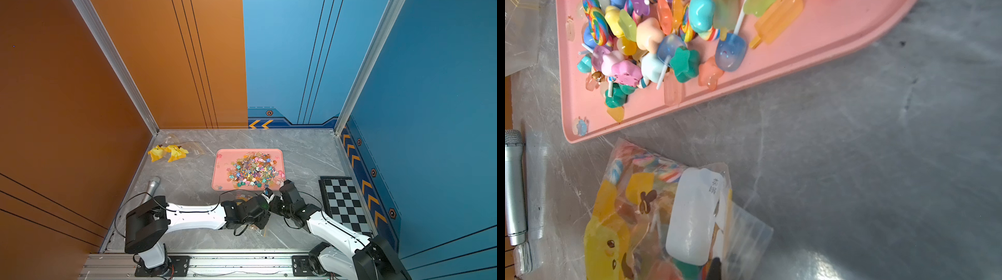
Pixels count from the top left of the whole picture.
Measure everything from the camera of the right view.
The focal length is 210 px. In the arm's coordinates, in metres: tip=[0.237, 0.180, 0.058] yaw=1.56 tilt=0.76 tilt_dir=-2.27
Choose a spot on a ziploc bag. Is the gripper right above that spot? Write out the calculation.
Ziploc bag: pixel (639, 226)
Spot straight below the gripper: (769, 234)
Gap right in the picture ≈ -0.088 m
Gap up in the picture ≈ -0.004 m
Picture right, in the arm's axes = (cos(yaw), sin(yaw)) = (cos(1.56), sin(1.56)) = (0.011, 1.000)
Picture up, in the arm's axes = (-sin(yaw), cos(yaw)) = (-1.000, 0.011)
Move = gap right × picture right + gap up × picture up = -0.088 × (0.011, 1.000) + (-0.004) × (-1.000, 0.011) = (0.003, -0.088) m
New position = tip + move = (0.237, 0.180) + (0.003, -0.088) = (0.240, 0.092) m
Distance to move = √(0.003² + (-0.088)²) = 0.088 m
Lined up (within 0.02 m)? 0.088 ≥ 0.02, so no
